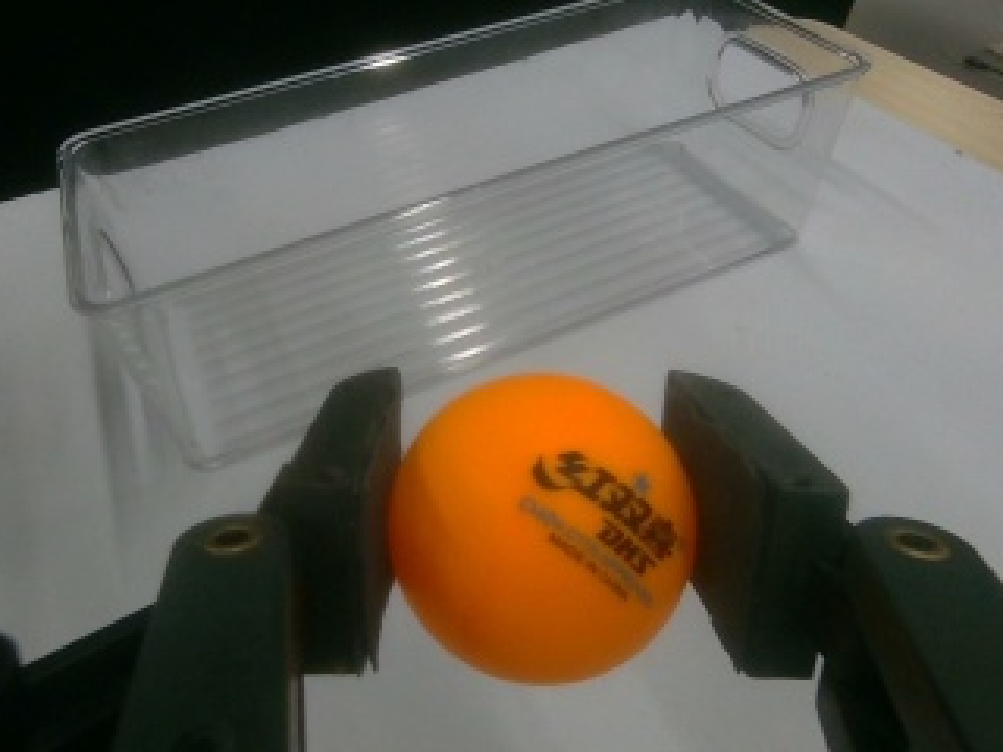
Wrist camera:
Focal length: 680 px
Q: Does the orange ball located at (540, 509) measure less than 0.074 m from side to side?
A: yes
